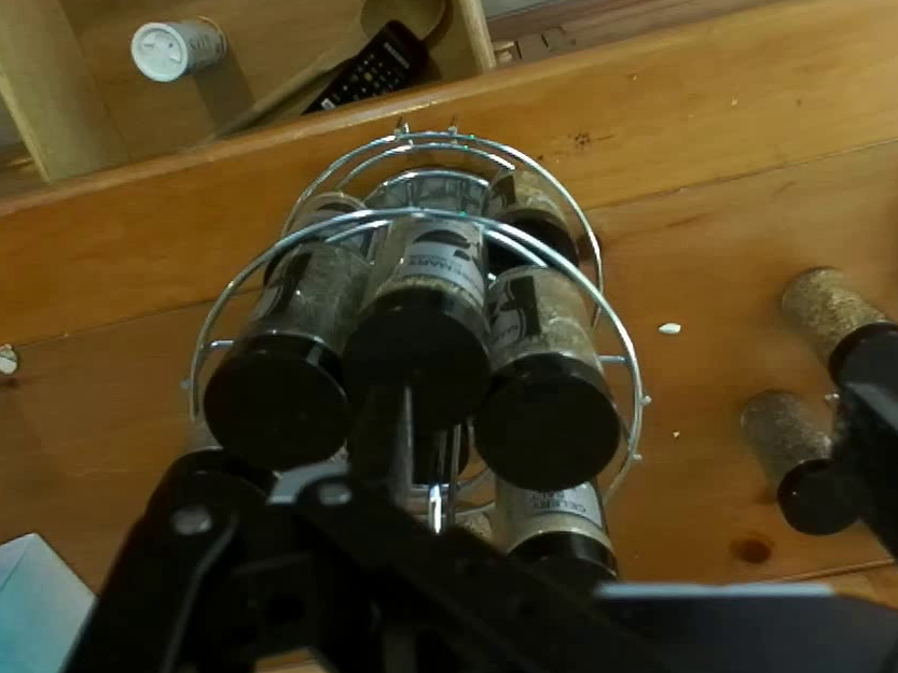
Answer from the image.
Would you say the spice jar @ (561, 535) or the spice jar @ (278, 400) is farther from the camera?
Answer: the spice jar @ (561, 535)
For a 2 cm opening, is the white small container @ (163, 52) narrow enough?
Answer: nope
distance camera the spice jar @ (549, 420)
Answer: 23.3 cm
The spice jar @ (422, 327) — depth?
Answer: 22.2 cm
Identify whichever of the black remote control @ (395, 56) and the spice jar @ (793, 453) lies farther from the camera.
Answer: the black remote control
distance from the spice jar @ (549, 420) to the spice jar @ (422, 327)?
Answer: 4.7 cm
